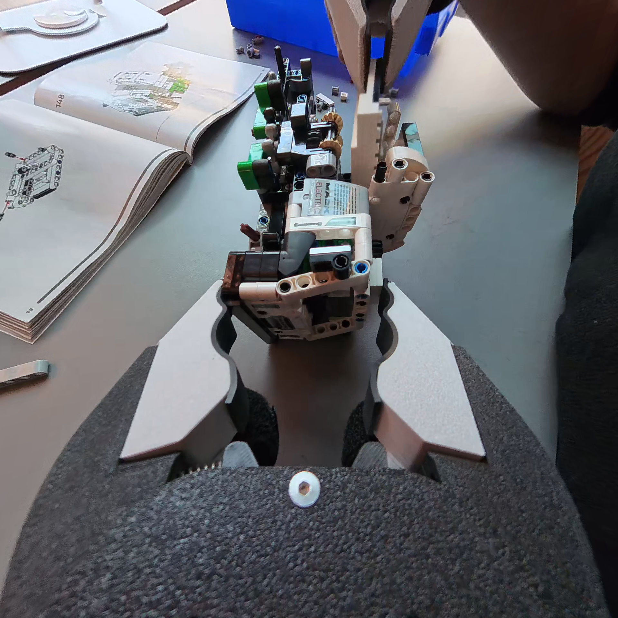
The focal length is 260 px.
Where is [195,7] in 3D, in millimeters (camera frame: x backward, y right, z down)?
(-400, -175, -466)

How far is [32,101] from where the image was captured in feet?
0.90

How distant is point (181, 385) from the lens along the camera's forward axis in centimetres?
7.5

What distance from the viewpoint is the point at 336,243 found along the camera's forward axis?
0.12m

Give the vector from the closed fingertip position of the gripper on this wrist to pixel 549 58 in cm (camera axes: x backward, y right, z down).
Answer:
(-9.9, 23.4, -22.9)

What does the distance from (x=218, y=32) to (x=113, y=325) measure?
445mm

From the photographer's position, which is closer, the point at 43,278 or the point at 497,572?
the point at 497,572

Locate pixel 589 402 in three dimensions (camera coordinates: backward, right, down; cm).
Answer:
(-15.2, 16.4, 5.5)

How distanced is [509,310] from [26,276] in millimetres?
347

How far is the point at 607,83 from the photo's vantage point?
0.26 m

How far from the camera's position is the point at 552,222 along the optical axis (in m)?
0.23

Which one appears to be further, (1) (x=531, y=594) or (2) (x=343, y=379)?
(2) (x=343, y=379)

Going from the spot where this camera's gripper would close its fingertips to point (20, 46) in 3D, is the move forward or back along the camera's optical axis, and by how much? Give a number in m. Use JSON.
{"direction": "forward", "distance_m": 0.163}

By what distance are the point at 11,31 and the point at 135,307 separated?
0.46 metres

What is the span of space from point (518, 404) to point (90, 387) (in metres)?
0.27

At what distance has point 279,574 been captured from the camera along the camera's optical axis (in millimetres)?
40

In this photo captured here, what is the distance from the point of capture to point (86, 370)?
0.16 meters

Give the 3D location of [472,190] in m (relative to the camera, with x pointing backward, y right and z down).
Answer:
(-0.249, 0.157, -0.114)

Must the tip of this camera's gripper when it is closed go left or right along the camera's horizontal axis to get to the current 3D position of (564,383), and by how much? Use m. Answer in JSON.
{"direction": "right", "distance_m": 0.167}

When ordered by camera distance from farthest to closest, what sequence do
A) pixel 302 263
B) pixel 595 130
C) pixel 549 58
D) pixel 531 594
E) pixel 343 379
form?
pixel 595 130 → pixel 549 58 → pixel 343 379 → pixel 302 263 → pixel 531 594

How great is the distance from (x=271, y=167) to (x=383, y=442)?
12.8 centimetres

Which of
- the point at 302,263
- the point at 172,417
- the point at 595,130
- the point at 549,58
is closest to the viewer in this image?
the point at 172,417

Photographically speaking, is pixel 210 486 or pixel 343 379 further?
pixel 343 379

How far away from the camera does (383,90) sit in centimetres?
13.5

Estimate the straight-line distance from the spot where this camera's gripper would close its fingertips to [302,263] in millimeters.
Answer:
40

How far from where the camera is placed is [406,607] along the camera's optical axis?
37 millimetres

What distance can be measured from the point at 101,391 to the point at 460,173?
347 mm
